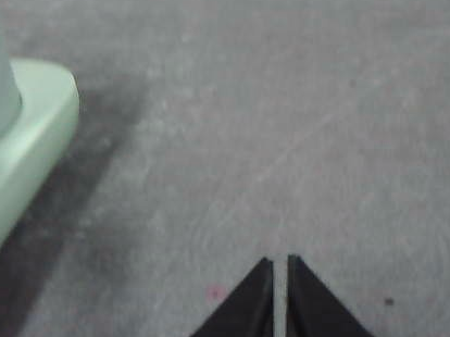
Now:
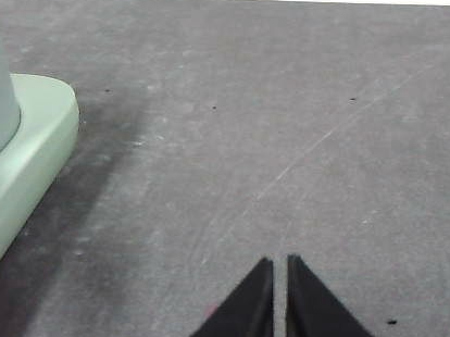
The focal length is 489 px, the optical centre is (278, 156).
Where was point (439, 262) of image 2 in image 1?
[436, 244]
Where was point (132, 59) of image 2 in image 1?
[131, 44]
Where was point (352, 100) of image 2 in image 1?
[351, 84]
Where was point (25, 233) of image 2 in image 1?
[28, 216]
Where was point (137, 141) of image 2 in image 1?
[137, 126]
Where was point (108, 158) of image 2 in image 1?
[108, 143]
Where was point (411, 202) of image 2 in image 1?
[409, 185]
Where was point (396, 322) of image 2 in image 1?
[393, 302]
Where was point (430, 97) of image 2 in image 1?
[430, 81]
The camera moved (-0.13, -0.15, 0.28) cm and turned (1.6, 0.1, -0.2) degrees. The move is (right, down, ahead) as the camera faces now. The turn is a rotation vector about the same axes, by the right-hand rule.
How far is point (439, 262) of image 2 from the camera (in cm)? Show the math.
Match in image 1: (436, 244)
Lens distortion: small
With the camera's turn undone = (436, 244) rotated by (-1.6, -0.1, 0.2) degrees = (436, 259)
Disparity in x = 436 - 439 = -3 px, too small to triangulate
Estimated depth ~ 28.4 cm
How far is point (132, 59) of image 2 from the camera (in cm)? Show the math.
Match in image 1: (131, 44)
Lens distortion: small
With the camera's turn undone = (131, 44) rotated by (-1.6, -0.1, 0.2) degrees = (131, 58)
Disparity in x = 131 - 132 = -1 px, too small to triangulate
Estimated depth ~ 50.4 cm
